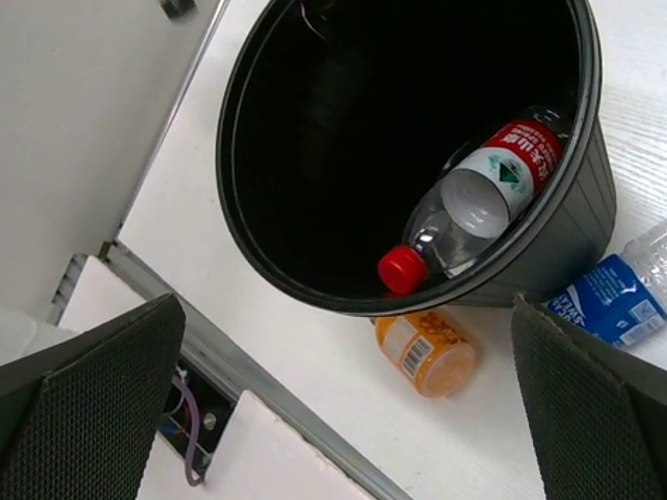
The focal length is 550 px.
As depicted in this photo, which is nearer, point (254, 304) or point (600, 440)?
point (600, 440)

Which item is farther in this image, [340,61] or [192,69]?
[192,69]

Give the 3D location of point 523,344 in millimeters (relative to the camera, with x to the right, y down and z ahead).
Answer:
(47, 23, 134)

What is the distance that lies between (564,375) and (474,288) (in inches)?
6.24

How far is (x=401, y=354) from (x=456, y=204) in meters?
0.15

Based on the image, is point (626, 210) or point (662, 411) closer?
point (662, 411)

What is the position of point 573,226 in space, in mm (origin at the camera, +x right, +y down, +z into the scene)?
(144, -14, 322)

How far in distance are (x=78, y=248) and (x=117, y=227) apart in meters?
0.09

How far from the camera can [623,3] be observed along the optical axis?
0.49 metres

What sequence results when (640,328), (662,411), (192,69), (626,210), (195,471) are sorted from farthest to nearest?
(192,69), (195,471), (626,210), (640,328), (662,411)

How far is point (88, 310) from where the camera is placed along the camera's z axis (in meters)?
0.87

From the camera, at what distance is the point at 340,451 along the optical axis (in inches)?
23.06

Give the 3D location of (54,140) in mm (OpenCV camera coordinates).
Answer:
(-404, -160, 821)

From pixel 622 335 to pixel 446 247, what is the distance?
0.15m

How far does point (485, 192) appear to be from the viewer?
41.1 centimetres

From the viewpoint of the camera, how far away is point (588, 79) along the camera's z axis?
237 millimetres

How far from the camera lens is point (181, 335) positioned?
151 mm

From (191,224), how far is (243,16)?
31.0cm

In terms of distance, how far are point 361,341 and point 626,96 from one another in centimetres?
35.2

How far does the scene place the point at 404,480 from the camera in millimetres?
536

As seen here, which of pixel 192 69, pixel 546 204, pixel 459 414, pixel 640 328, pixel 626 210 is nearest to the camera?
pixel 546 204

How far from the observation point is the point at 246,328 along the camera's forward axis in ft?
2.26

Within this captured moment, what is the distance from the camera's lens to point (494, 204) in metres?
0.41
